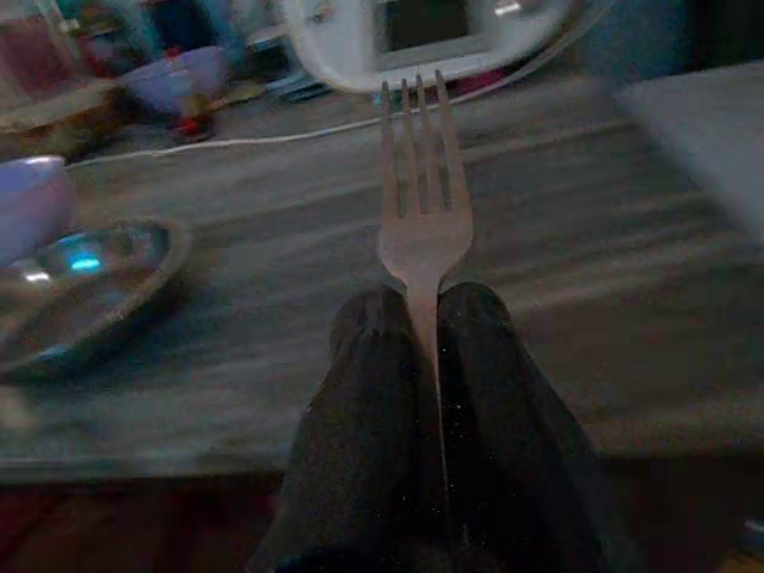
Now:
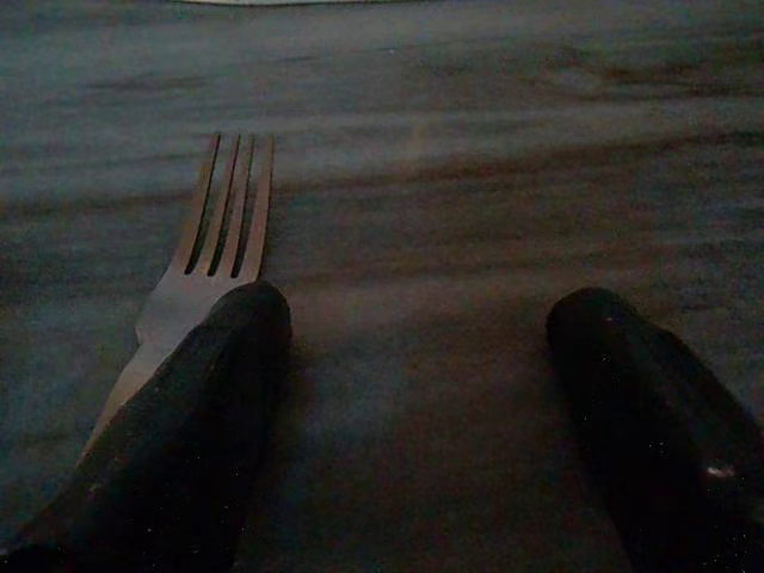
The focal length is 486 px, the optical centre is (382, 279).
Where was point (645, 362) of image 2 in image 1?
on the gripper
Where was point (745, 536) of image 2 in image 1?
on the gripper
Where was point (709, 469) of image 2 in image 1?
on the gripper
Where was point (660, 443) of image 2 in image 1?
on the gripper
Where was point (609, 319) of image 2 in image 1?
on the gripper
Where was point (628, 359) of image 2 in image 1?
on the gripper
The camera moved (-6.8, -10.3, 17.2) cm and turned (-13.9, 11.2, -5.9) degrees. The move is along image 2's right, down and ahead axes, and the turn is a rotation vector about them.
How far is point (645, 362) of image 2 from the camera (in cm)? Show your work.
In image 1: it moves with the camera, so can't triangulate
Estimated depth ≈ 7.0 cm
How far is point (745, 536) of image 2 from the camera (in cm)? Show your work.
In image 1: it moves with the camera, so can't triangulate
Estimated depth ≈ 5.2 cm
